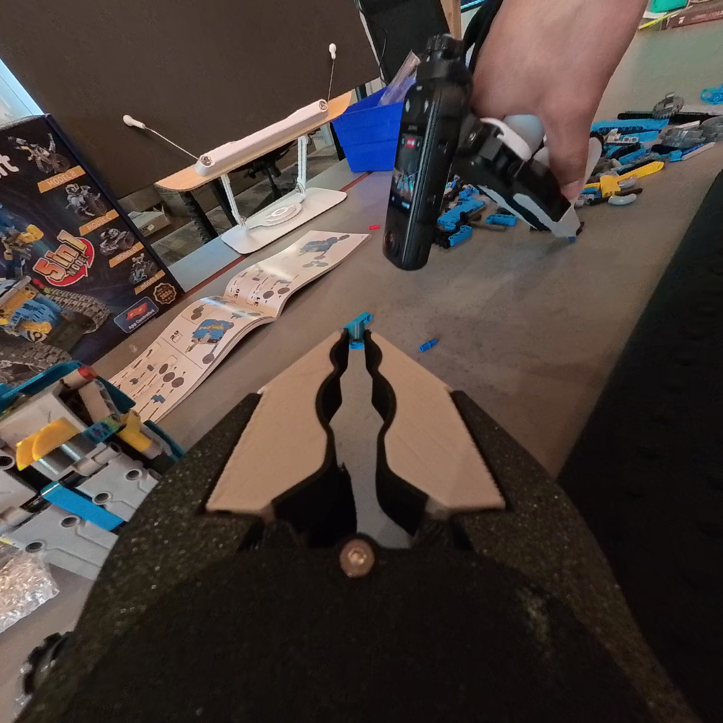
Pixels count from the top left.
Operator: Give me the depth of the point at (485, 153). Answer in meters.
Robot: 0.19 m
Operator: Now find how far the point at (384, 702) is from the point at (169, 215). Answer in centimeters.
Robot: 433 cm
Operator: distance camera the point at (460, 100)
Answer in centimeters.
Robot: 18 cm
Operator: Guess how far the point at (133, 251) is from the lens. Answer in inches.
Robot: 16 in
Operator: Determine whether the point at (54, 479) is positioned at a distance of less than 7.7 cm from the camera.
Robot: No
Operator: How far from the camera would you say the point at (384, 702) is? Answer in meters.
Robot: 0.04 m
